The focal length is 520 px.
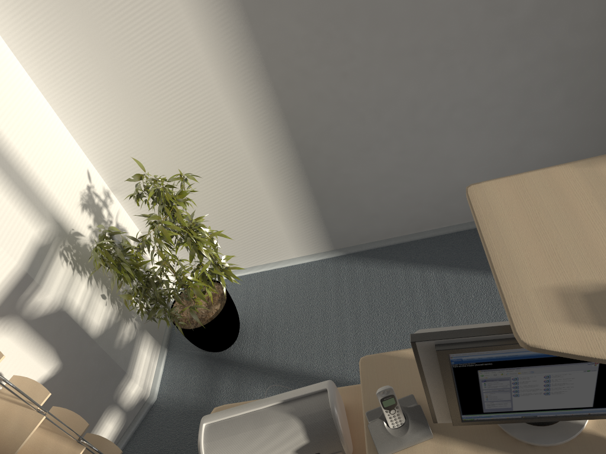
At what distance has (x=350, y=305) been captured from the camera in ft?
9.44

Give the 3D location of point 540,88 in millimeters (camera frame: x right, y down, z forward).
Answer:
(1103, -644, 2436)

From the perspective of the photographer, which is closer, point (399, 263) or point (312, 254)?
point (399, 263)

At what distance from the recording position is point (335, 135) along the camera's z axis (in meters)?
2.62

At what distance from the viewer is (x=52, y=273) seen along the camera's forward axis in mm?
2278

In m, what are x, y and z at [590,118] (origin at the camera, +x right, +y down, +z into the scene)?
(1.39, -0.53, 2.54)

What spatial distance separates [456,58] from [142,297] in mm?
1833

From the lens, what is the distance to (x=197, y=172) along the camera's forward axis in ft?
9.13

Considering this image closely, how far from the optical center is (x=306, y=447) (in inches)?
59.0

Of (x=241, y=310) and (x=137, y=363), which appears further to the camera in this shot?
(x=241, y=310)

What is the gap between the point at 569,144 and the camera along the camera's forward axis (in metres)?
2.65

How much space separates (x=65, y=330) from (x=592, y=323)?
2.14 m

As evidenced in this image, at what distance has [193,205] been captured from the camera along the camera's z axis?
294 cm

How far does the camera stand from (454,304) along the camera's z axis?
8.80 feet

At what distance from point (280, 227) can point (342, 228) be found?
36 cm

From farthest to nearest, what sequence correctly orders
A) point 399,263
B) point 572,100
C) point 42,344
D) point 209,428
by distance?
point 399,263, point 572,100, point 42,344, point 209,428

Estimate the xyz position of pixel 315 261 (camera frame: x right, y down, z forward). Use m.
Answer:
(0.08, 0.21, 3.19)

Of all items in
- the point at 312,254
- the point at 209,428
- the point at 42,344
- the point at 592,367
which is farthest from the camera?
the point at 312,254

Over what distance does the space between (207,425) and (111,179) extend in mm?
1663

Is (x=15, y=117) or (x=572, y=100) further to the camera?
(x=572, y=100)

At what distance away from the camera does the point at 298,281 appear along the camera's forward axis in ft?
10.2

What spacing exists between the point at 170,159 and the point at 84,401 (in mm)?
1243

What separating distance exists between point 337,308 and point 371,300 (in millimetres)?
194
